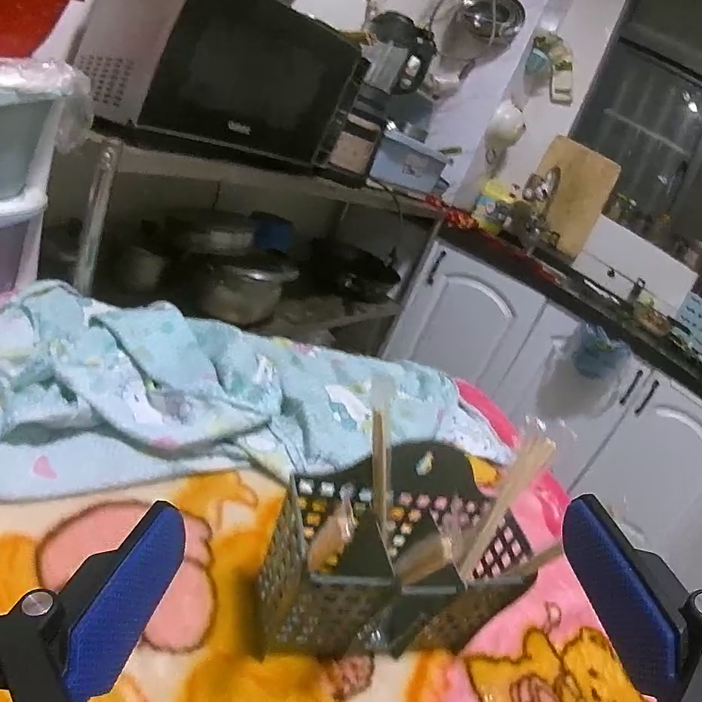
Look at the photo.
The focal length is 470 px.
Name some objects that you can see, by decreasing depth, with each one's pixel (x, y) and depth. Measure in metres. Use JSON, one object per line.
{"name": "wooden cutting board", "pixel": [588, 178], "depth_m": 1.649}
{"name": "metal pot lid", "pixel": [259, 267], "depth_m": 0.927}
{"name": "metal cooking pot", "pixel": [240, 290], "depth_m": 0.912}
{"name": "wooden chopstick", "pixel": [530, 566], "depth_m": 0.295}

